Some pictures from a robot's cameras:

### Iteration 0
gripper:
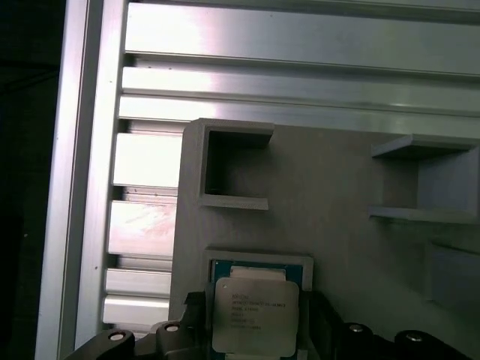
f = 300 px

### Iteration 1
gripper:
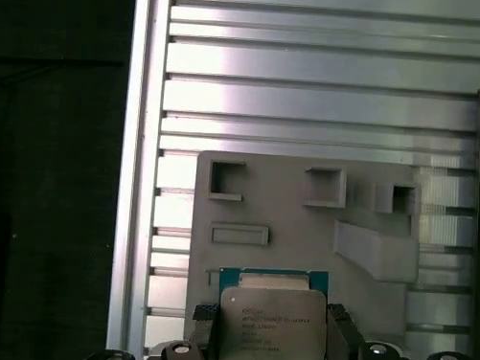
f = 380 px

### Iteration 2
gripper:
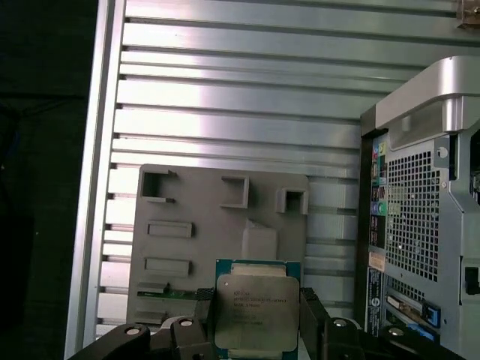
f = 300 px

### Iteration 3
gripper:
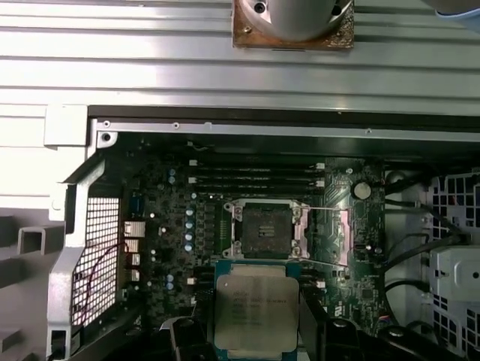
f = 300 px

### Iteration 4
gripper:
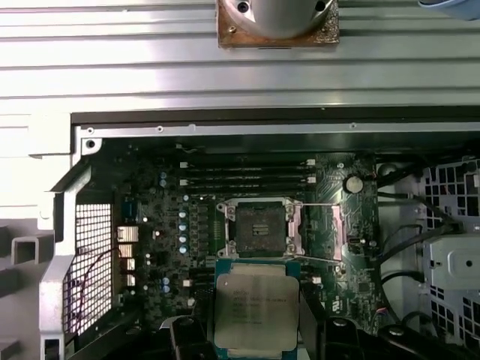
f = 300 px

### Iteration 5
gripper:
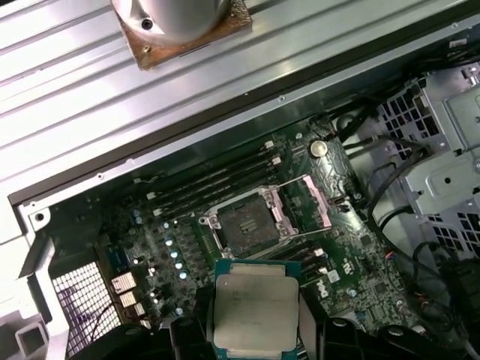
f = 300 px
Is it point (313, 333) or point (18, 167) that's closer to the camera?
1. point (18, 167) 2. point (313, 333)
2. point (313, 333)
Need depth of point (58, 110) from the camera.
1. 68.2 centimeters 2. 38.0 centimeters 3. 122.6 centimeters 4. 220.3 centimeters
2. 38.0 centimeters
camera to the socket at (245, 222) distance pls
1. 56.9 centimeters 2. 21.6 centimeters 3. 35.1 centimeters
3. 35.1 centimeters
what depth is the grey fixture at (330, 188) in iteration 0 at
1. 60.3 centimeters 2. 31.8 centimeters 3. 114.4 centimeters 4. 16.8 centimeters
4. 16.8 centimeters
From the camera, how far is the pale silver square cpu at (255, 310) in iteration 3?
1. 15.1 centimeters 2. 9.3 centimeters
1. 15.1 centimeters
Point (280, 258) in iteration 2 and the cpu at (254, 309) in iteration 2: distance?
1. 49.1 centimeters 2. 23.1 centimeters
2. 23.1 centimeters
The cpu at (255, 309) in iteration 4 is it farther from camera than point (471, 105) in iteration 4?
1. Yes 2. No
2. No
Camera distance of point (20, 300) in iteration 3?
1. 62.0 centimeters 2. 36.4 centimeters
2. 36.4 centimeters
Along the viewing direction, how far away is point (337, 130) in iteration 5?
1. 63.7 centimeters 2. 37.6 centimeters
2. 37.6 centimeters
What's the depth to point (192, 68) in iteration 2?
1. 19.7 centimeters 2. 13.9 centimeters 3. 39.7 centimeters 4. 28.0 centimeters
3. 39.7 centimeters
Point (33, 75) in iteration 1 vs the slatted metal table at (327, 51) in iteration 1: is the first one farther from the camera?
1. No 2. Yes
2. Yes
